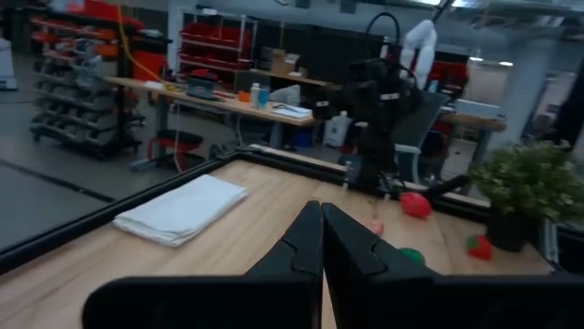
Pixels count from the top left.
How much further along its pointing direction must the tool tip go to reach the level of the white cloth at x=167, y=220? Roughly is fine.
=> 0.31 meters
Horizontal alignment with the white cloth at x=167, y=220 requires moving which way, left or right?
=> left
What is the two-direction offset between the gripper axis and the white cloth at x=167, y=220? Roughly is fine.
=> 0.21 meters to the left, 0.18 meters down
